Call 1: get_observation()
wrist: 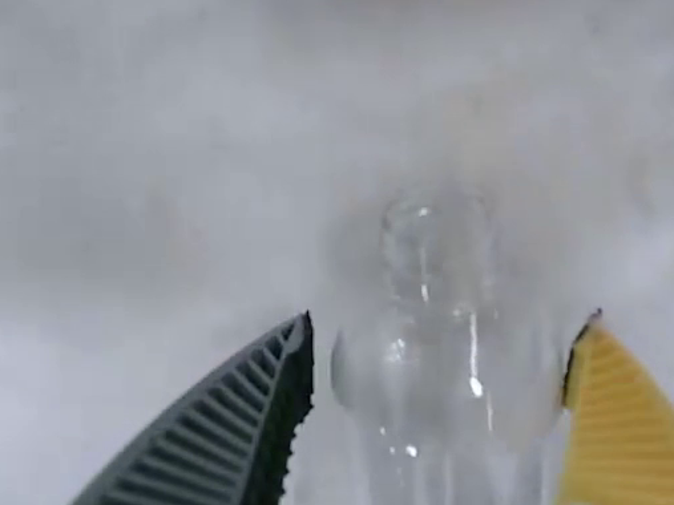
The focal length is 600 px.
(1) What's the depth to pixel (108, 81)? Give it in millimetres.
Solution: Around 115 mm
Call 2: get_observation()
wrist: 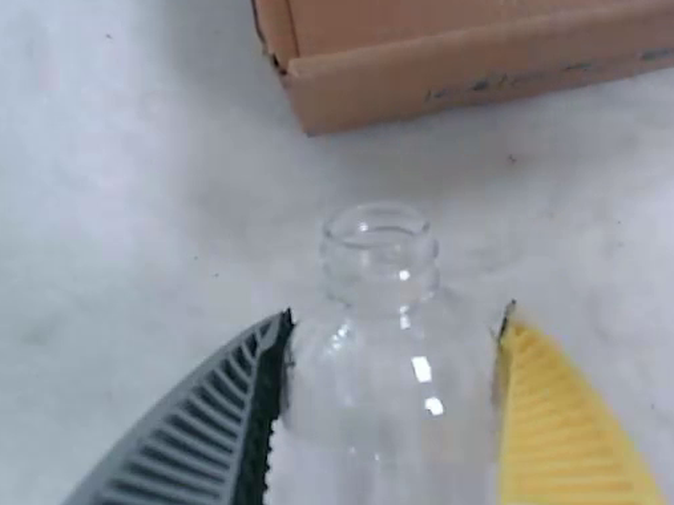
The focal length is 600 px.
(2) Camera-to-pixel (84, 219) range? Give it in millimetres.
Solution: Around 181 mm
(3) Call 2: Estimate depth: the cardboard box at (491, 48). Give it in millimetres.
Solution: Around 125 mm
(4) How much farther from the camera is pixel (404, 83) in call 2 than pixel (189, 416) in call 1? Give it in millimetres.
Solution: 41 mm
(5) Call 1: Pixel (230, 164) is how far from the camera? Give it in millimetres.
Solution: Around 121 mm
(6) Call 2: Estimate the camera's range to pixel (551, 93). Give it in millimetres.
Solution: Around 177 mm
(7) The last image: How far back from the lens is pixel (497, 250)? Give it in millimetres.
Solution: Around 173 mm
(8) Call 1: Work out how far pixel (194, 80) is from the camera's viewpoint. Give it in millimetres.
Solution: Around 114 mm
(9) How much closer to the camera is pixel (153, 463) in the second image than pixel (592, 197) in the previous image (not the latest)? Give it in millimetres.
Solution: 32 mm
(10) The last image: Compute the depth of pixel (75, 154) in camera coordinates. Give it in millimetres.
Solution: Around 183 mm
